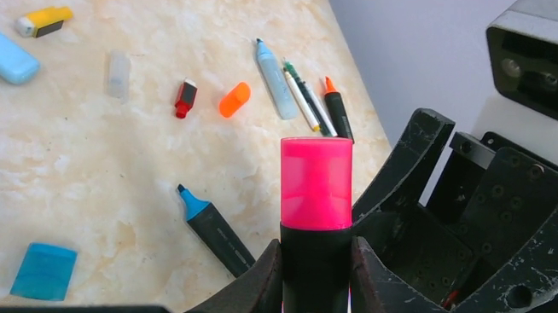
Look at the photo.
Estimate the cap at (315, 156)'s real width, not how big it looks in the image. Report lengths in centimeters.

about 2.5 cm

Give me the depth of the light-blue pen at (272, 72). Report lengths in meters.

about 0.427 m

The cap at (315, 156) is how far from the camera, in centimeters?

about 12.7 cm

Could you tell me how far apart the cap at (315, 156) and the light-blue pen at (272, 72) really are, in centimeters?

about 33.2 cm

